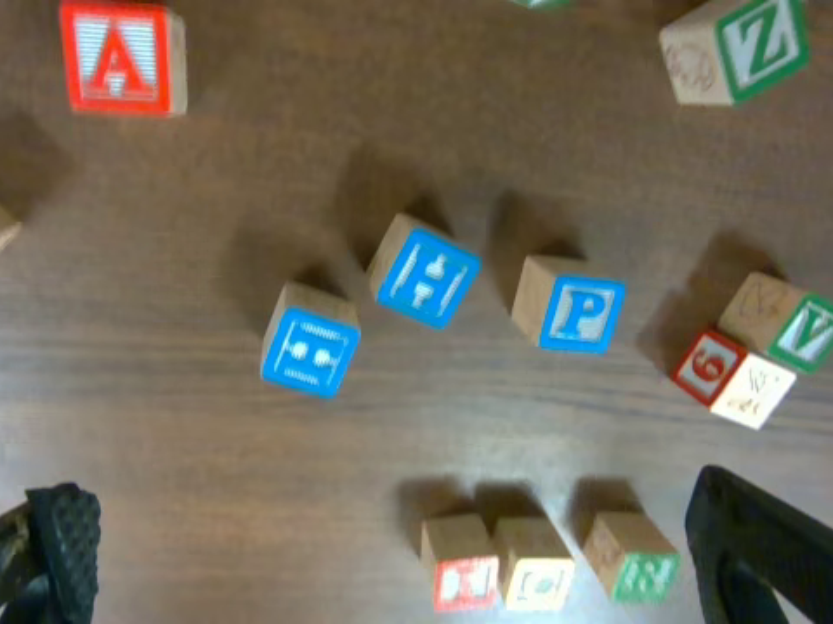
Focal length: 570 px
The horizontal and vertical correction to target the cube at pixel <734, 49> is 12.3 centimeters to the right and 6.9 centimeters up.
The approach-axis offset between the TCP and the cube at pixel <734, 49> is 14.0 centimeters.
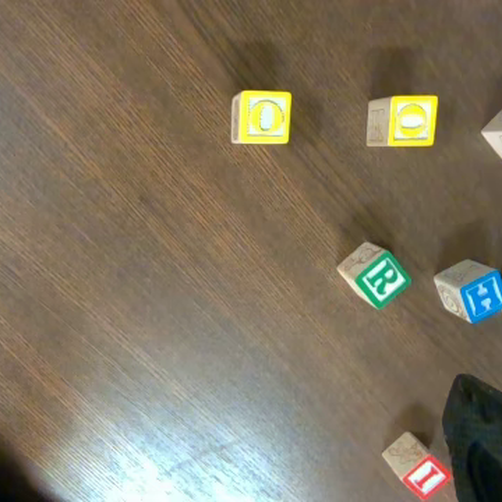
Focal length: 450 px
The horizontal and vertical correction to target the block at pixel <260, 106> is 3.9 centimeters to the right and 3.1 centimeters up.
The approach-axis offset between the TCP and the block at pixel <260, 106> is 20.9 centimeters.
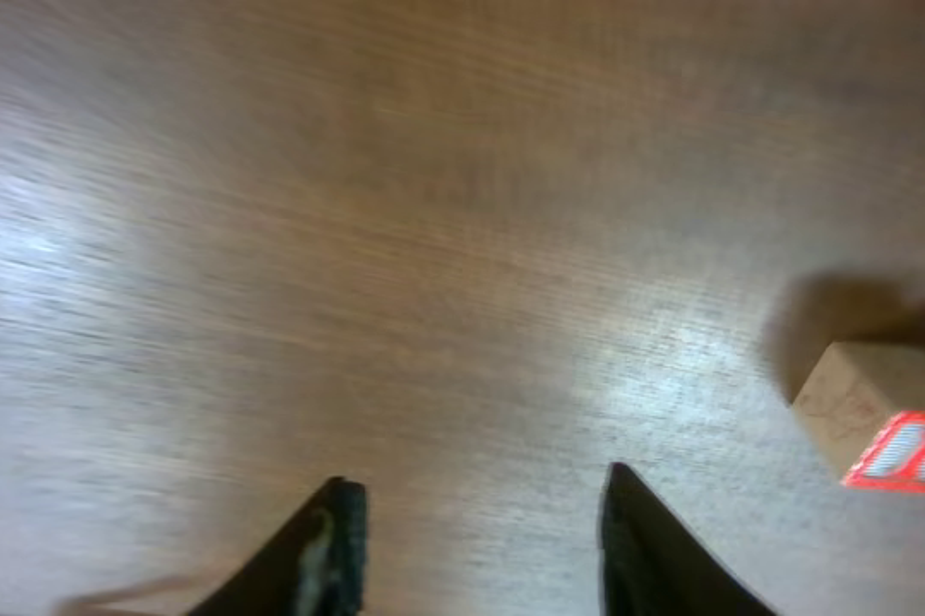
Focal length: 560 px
The approach-axis offset between the TCP and the block at pixel <901, 413> is 4.5 centimeters.
